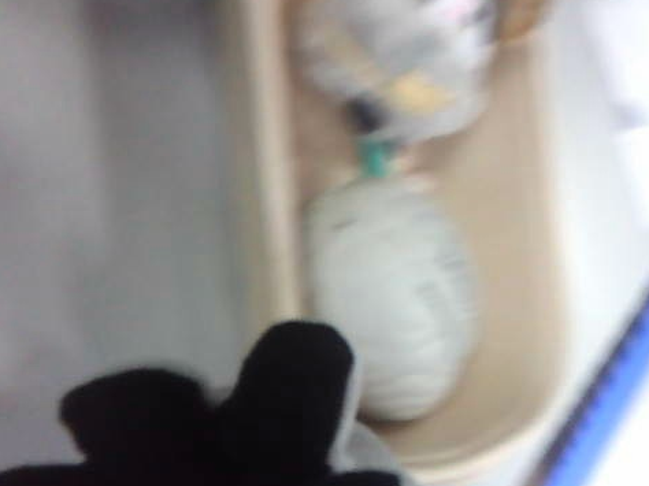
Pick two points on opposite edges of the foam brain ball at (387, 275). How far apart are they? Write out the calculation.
Actual size ≈ 6.7 cm
Opposite edges: (344, 188), (446, 394)
Size in pixels = sqrt((446 - 344)^2 + (394 - 188)^2) = 230 px
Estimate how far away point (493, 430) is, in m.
0.189
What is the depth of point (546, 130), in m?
0.211
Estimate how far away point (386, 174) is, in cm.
22.1
